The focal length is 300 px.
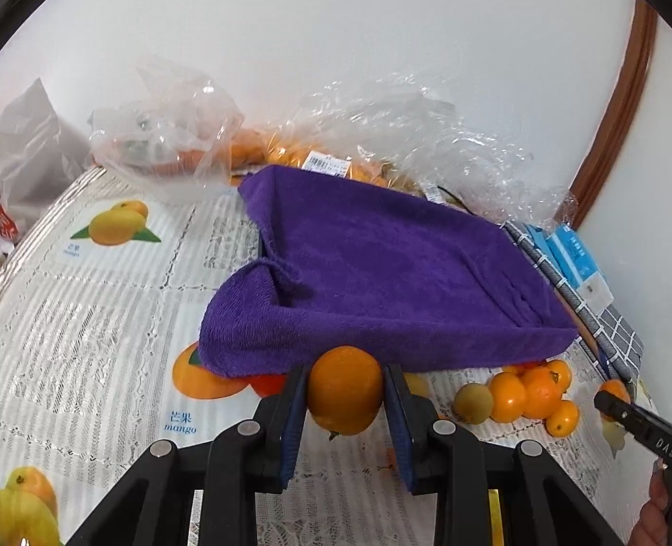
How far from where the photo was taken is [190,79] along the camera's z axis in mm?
192

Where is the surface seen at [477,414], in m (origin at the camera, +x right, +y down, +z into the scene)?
(0.089, 0.087, 0.154)

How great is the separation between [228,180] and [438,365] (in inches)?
11.27

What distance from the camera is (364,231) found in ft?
1.00

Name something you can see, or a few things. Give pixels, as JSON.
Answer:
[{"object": "clear plastic bags", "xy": [412, 122]}]

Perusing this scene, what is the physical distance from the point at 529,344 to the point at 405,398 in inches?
7.50

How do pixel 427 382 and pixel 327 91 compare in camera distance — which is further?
pixel 327 91

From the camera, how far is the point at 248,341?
0.14 m

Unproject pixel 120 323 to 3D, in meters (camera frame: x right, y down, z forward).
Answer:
(-0.134, 0.028, 0.145)

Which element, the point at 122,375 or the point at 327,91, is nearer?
the point at 122,375

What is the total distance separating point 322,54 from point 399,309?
38.7 centimetres

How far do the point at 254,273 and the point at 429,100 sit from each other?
0.44m

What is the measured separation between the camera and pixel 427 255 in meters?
0.31

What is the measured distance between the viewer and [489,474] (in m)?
0.06

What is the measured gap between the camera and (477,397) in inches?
6.22

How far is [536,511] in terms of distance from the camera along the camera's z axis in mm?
36

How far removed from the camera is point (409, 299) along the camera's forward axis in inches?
9.41
